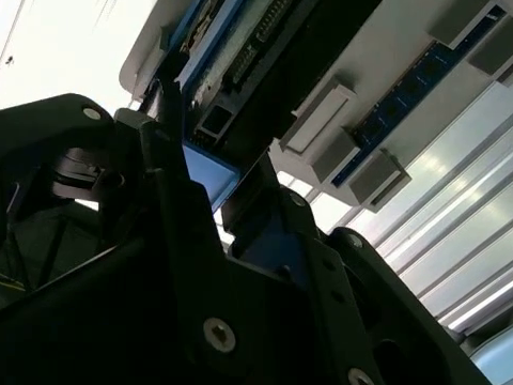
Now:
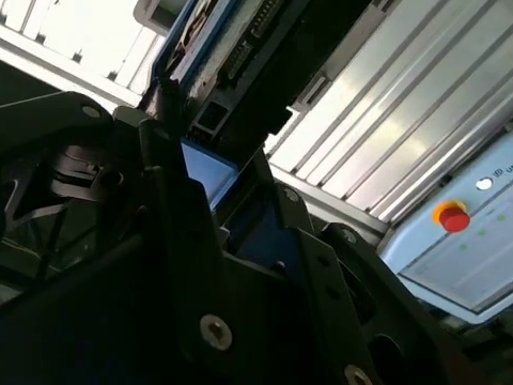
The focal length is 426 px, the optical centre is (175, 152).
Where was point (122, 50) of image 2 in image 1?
hidden
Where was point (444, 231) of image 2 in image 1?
out of view
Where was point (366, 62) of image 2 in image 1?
[455, 141]
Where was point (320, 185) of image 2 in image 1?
hidden
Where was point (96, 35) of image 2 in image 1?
hidden
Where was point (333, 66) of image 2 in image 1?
[410, 148]
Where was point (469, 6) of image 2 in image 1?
out of view
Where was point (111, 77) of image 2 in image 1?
hidden
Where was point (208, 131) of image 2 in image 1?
moved
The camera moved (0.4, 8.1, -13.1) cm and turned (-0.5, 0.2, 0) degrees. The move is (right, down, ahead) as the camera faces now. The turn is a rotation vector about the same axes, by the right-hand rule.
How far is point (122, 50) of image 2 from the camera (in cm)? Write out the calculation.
Same point in image 1: hidden, so can't triangulate
Estimated depth ≈ 42.8 cm
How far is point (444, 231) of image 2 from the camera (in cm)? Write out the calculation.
Same point in image 1: out of view, so can't triangulate
Estimated depth ≈ 50.4 cm
